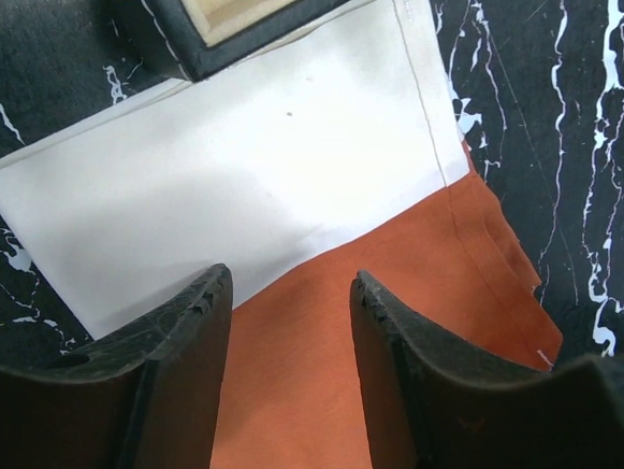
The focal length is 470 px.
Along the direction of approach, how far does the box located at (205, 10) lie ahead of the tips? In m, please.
~0.007 m.
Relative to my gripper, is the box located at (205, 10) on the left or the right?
Left.
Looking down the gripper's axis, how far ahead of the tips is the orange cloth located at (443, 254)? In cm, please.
~3.3 cm.
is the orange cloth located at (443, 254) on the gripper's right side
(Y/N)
Y.
